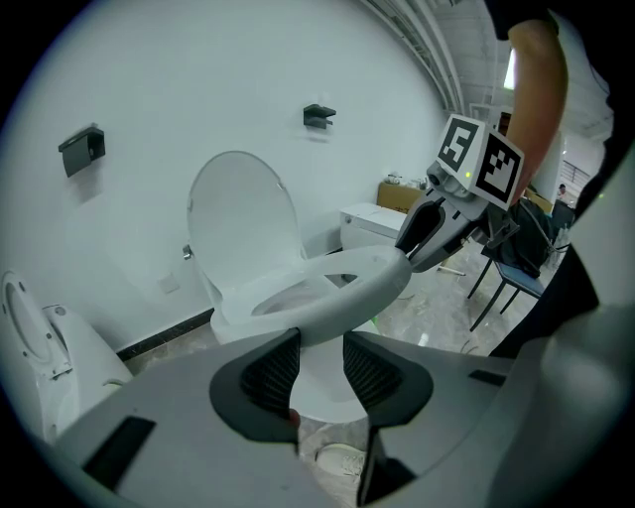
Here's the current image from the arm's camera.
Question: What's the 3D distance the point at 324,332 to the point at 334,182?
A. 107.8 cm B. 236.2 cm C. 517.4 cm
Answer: A

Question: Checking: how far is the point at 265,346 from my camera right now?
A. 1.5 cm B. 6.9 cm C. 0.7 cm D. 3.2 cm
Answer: B

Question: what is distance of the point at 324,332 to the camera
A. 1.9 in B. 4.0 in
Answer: B

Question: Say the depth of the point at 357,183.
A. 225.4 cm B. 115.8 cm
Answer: B

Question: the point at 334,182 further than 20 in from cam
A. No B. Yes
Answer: B

